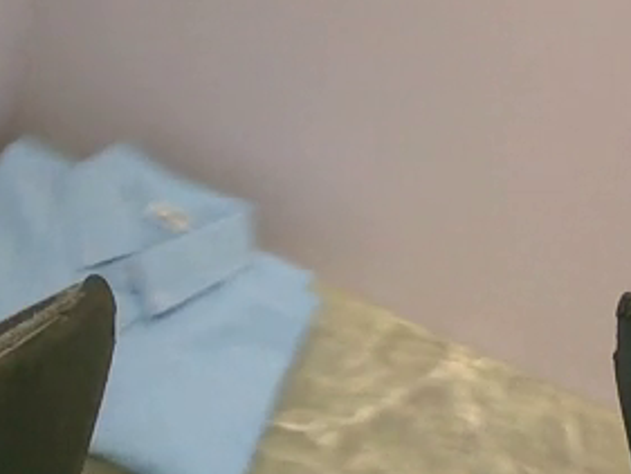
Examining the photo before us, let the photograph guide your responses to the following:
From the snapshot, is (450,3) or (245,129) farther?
(245,129)

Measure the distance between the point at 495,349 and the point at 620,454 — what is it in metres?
0.15

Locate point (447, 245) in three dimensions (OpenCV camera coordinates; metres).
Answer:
(0.116, 0.007, 0.760)

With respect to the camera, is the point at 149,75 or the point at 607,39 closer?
the point at 607,39

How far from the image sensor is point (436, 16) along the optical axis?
2.049 ft

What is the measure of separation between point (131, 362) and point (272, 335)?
117 mm

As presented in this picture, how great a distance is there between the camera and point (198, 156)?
2.513 ft

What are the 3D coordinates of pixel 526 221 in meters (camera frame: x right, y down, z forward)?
(0.176, -0.013, 0.720)

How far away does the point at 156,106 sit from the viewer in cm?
74.4

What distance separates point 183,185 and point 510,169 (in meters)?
0.27

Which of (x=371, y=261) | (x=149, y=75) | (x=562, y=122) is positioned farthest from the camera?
(x=371, y=261)

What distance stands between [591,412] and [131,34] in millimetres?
538

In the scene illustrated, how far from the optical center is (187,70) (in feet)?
2.34

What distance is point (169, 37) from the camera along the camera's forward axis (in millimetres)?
698

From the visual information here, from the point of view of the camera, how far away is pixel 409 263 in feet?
2.57

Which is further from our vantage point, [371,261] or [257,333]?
[371,261]

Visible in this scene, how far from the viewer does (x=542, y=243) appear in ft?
2.40

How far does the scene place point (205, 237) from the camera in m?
0.71

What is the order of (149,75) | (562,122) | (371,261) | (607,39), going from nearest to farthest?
1. (607,39)
2. (562,122)
3. (149,75)
4. (371,261)

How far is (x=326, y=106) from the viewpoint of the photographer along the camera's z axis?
0.70 metres

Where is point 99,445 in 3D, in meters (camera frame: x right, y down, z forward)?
(-0.142, 0.139, 0.606)

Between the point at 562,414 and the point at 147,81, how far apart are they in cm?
47.7

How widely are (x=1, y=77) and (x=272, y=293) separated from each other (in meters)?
0.27
